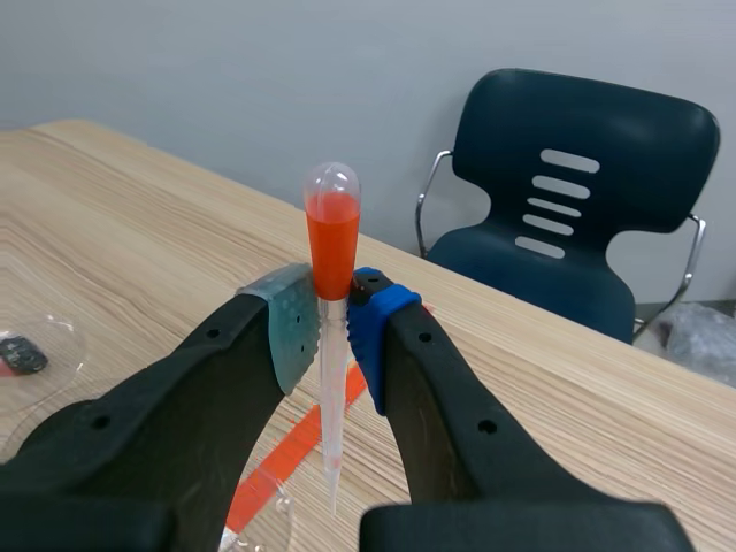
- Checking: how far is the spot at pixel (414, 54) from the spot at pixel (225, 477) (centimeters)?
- 92.1 cm.
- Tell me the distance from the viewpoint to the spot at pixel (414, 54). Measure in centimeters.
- 87.1 cm.
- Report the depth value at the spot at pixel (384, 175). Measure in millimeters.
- 1050 mm.
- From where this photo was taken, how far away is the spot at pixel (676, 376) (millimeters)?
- 351 mm.
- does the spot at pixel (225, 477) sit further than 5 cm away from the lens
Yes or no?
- Yes.
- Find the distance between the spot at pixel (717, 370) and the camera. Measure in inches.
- 48.1 in.
